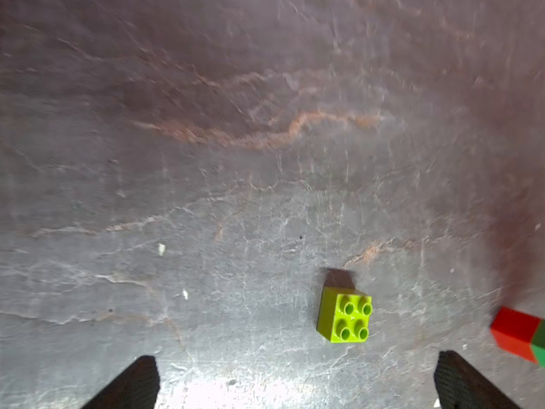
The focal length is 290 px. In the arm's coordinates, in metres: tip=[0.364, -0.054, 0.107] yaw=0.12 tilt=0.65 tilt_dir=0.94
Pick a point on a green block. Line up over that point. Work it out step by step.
Green block: at (347, 307)
Where the gripper would land: (227, 290)
Gap right in the image ≈ 0.079 m
Gap up in the image ≈ -0.018 m
Image right, in the arm's axes = (cos(yaw), sin(yaw)) = (cos(0.12), sin(0.12)) = (0.993, 0.120)
Image up, in the arm's axes = (-sin(yaw), cos(yaw)) = (-0.120, 0.993)
Move = gap right · image right + gap up · image up = 0.079 · (0.993, 0.120) + (-0.018) · (-0.120, 0.993) = (0.081, -0.008) m
New position = tip + move = (0.364, -0.054) + (0.081, -0.008) = (0.445, -0.062) m
Length of the move = √(0.081² + (-0.008)²) = 0.081 m
Lined up before moving (within 0.02 m)? 0.081 ≥ 0.02, so no
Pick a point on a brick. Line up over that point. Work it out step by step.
Brick: at (513, 327)
Where the gripper would land: (227, 290)
Gap right in the image ≈ 0.298 m
Gap up in the image ≈ -0.072 m
Image right, in the arm's axes = (cos(yaw), sin(yaw)) = (cos(0.12), sin(0.12)) = (0.993, 0.120)
Image up, in the arm's axes = (-sin(yaw), cos(yaw)) = (-0.120, 0.993)
Move = gap right · image right + gap up · image up = 0.298 · (0.993, 0.120) + (-0.072) · (-0.120, 0.993) = (0.305, -0.036) m
New position = tip + move = (0.364, -0.054) + (0.305, -0.036) = (0.669, -0.090) m
Length of the move = √(0.305² + (-0.036)²) = 0.307 m
Lined up before moving (within 0.02 m)? 0.307 ≥ 0.02, so no
